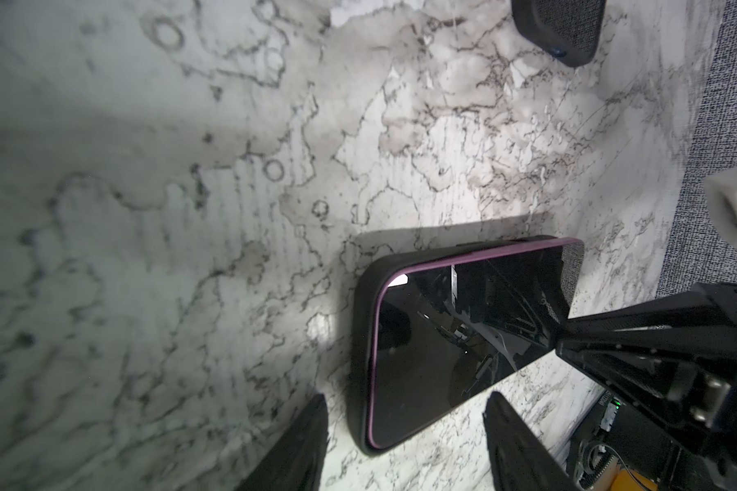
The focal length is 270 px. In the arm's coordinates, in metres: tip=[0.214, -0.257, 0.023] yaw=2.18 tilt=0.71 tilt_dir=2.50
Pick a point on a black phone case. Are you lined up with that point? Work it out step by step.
Black phone case: at (361, 340)
Spot straight below the gripper: (386, 395)
Error right in the image ≈ -0.007 m
Error up in the image ≈ 0.022 m
Image right, in the arm's axes = (cos(yaw), sin(yaw)) = (cos(2.18), sin(2.18)) = (-0.572, 0.820)
Image up, in the arm's axes = (-sin(yaw), cos(yaw)) = (-0.820, -0.572)
Move = error right × image right + error up × image up = -0.007 × (-0.572, 0.820) + 0.022 × (-0.820, -0.572) = (-0.014, -0.018) m
Goal = tip + move = (0.214, -0.257) + (-0.014, -0.018) = (0.200, -0.275) m
Length of the move = √((-0.014)² + (-0.018)²) = 0.023 m
Lined up (within 0.02 m)? 0.023 ≥ 0.02, so no
